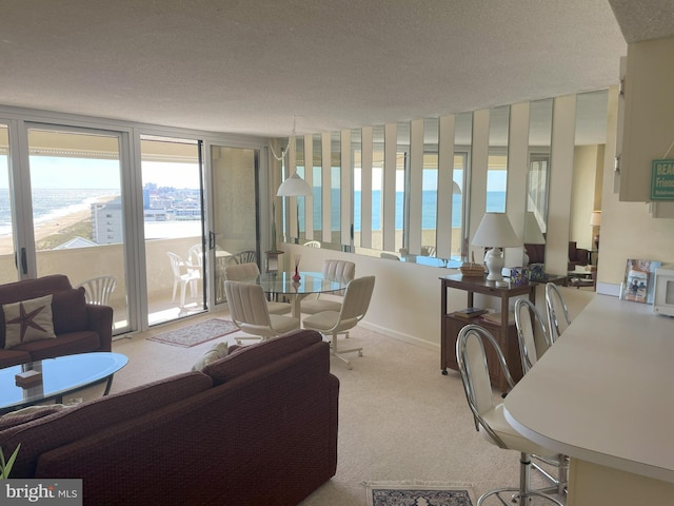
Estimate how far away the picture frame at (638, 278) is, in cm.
320.3
